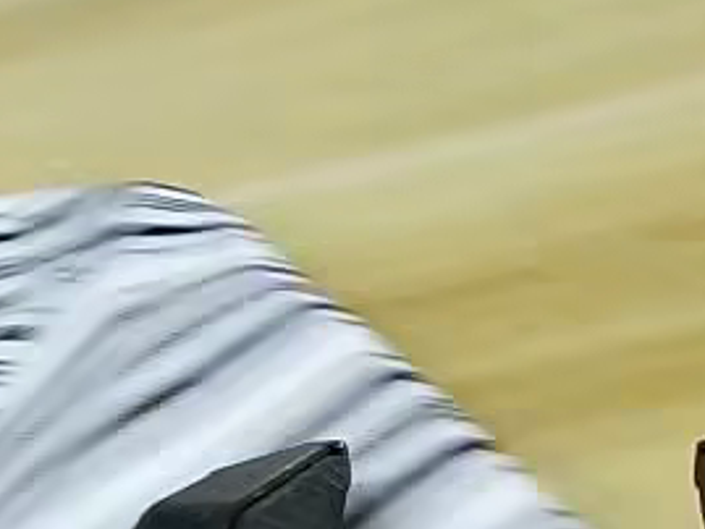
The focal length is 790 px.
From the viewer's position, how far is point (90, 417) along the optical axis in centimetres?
12.8

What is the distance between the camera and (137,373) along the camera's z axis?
13.2cm

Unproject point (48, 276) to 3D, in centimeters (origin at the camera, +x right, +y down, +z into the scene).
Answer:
(-5.4, 0.3, 16.4)

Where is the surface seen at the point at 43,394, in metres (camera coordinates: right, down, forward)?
(-0.048, 0.021, 0.139)

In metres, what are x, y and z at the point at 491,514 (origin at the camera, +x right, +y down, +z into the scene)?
(0.016, 0.031, 0.094)

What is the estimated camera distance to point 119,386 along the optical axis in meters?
0.13

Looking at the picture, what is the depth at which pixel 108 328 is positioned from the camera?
5.64 inches

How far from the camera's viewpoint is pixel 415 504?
0.10m

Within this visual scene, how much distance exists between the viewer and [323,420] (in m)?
0.11

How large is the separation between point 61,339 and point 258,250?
0.116 ft

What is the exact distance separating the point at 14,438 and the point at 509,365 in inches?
3.03

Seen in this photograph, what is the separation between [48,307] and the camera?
0.513 feet

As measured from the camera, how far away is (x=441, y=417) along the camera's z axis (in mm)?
108

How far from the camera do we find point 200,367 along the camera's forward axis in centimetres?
12.8
